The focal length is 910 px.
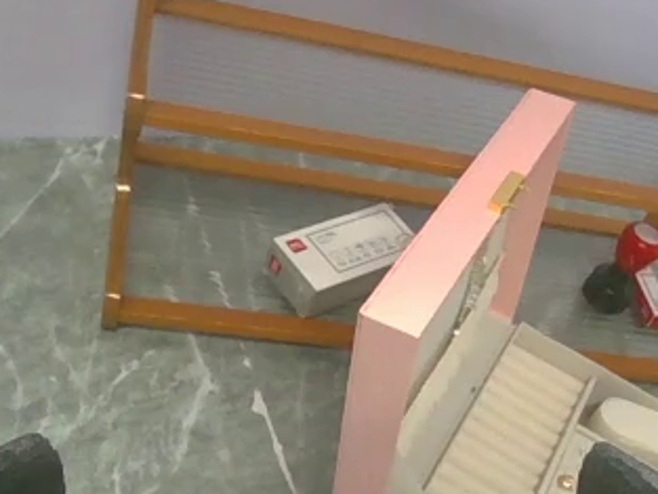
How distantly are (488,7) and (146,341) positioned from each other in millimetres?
381

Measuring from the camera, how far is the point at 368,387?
391 millimetres

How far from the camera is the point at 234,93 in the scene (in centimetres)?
69.7

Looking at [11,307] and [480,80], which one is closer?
[11,307]

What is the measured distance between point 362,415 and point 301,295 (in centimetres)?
25.5

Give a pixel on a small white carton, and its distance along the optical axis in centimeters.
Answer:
(341, 255), 67.0 centimeters

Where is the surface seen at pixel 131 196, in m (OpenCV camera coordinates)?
(-0.156, -0.038, 0.732)

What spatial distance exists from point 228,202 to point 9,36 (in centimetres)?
20.3

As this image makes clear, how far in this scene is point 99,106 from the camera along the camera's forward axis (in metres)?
0.762

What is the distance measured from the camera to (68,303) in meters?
0.642

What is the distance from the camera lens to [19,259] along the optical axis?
0.660 m

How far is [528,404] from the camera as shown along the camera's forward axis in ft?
1.944

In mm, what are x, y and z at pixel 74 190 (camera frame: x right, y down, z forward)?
(-198, -43, 723)

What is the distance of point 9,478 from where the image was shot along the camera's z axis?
125 millimetres

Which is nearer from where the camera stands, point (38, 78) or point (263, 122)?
point (263, 122)

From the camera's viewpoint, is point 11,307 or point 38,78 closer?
point 11,307

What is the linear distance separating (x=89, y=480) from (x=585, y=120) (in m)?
0.464

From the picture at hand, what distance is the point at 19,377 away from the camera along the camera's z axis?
1.929ft
